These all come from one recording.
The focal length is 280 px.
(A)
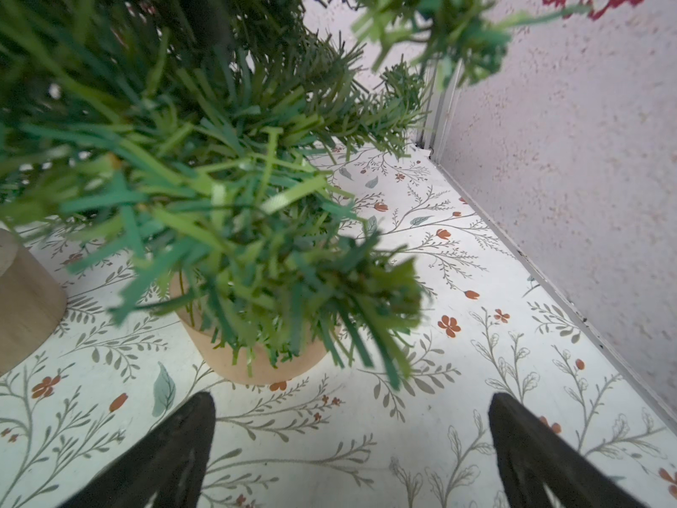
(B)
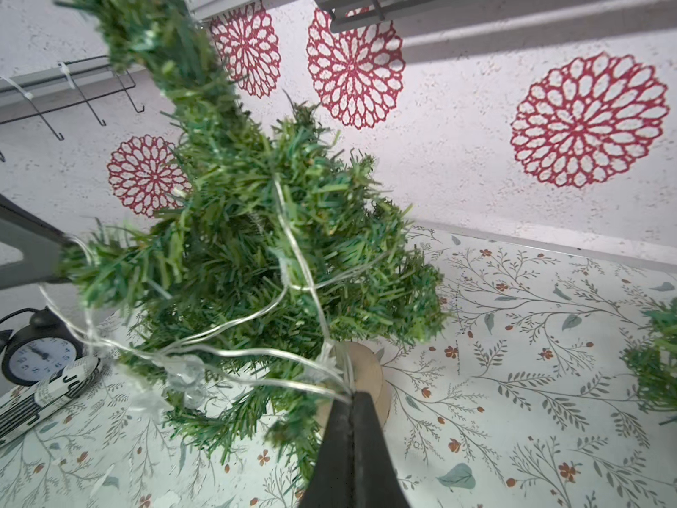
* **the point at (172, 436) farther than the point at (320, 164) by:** 24.2 cm
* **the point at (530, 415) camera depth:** 29.0 cm
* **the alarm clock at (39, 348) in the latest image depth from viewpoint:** 46.7 cm
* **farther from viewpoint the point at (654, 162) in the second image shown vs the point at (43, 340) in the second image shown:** The point at (43, 340) in the second image shown
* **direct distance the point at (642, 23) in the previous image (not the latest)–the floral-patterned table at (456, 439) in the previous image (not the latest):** 31.0 cm
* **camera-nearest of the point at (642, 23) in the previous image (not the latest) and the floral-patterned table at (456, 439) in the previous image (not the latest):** The floral-patterned table at (456, 439) in the previous image (not the latest)
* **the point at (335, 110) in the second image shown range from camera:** 59.1 cm
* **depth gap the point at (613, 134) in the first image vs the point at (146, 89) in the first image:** 15.3 cm
